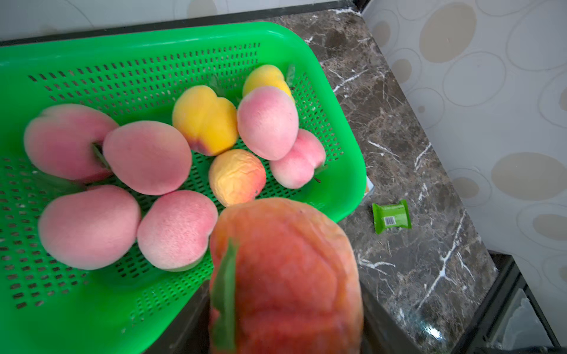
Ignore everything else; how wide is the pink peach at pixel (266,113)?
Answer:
70 millimetres
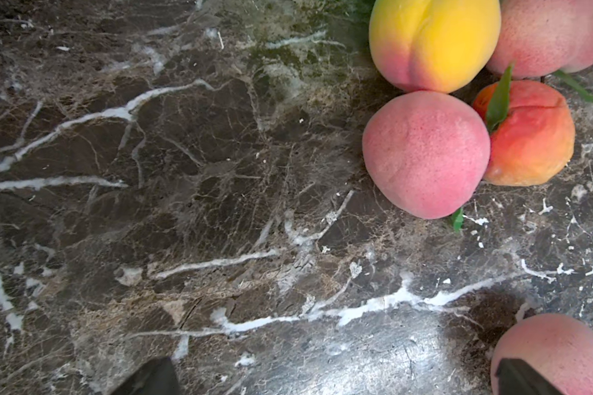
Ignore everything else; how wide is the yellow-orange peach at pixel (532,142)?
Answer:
48 millimetres
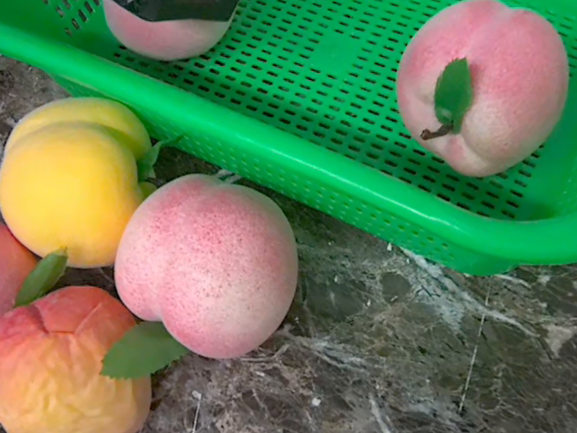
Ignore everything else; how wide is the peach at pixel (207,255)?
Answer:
78 millimetres
